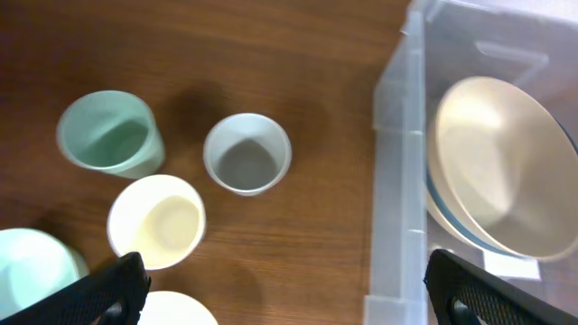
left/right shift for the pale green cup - 20cm to the left
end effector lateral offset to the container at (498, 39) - 23cm to the right
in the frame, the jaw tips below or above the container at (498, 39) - below
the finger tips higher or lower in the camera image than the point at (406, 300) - higher
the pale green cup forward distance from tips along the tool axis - 23cm
